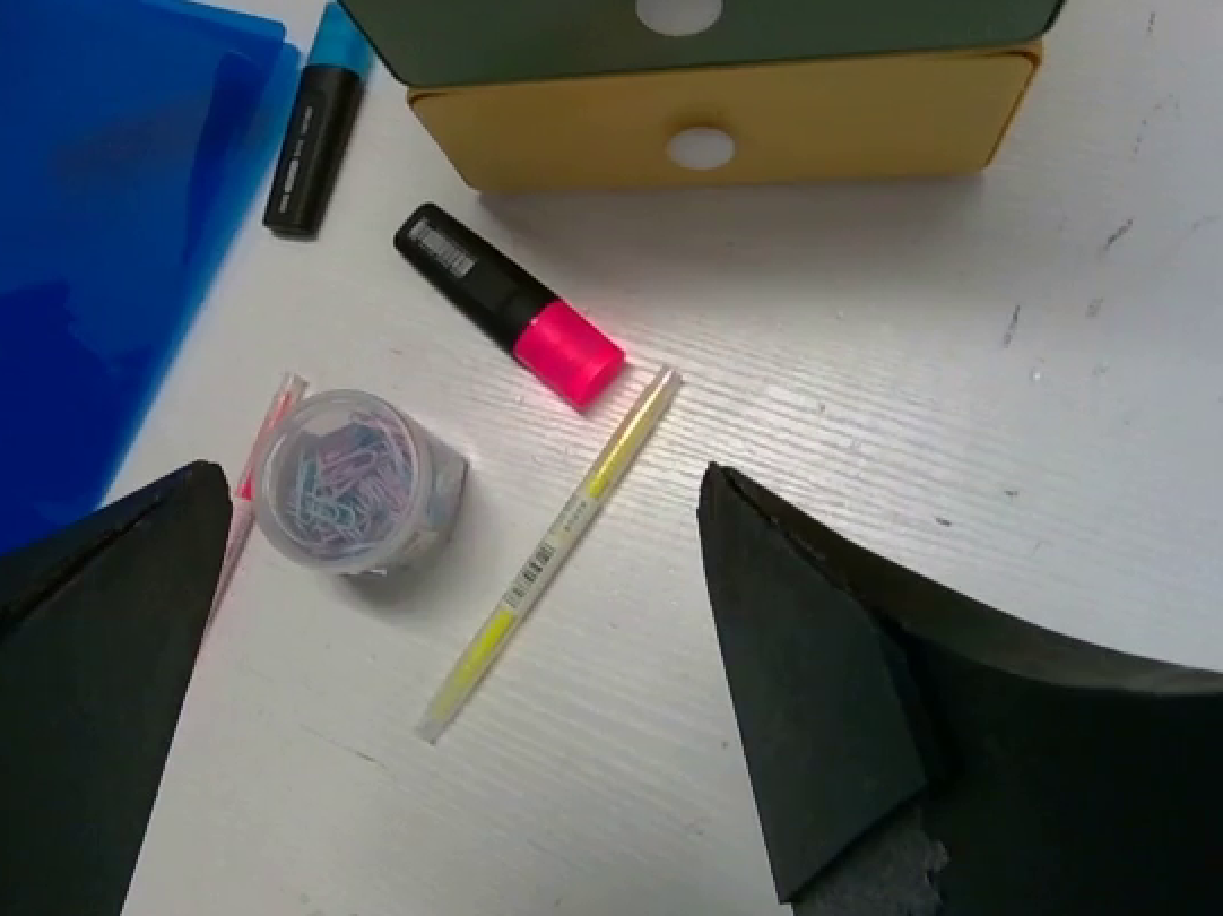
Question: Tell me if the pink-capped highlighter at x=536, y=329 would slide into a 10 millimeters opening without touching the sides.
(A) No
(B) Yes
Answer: A

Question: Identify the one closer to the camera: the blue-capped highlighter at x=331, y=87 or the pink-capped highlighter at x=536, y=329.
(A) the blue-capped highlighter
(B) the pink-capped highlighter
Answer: B

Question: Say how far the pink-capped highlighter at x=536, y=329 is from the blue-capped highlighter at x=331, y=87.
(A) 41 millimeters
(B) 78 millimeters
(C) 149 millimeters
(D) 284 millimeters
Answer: C

